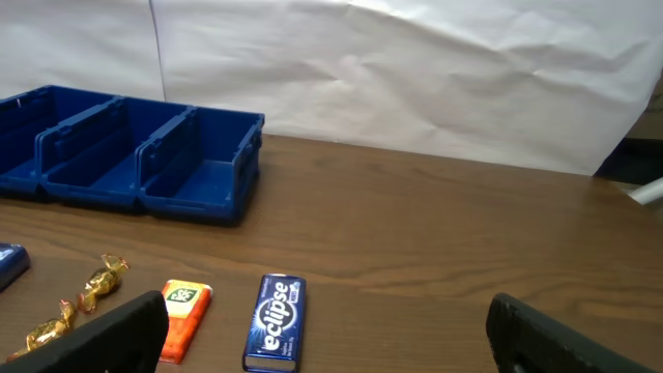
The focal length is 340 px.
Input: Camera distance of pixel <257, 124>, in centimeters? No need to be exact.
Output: Its depth is about 42 centimeters.
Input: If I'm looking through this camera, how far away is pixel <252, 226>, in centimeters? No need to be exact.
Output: 39 centimeters from the camera.
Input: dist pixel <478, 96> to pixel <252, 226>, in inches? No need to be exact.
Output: Around 17 inches.
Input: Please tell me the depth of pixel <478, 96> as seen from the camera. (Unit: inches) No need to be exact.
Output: Close to 22 inches.
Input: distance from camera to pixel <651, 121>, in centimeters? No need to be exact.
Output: About 71 centimeters from the camera.
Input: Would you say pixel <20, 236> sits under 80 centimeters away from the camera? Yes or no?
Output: Yes.
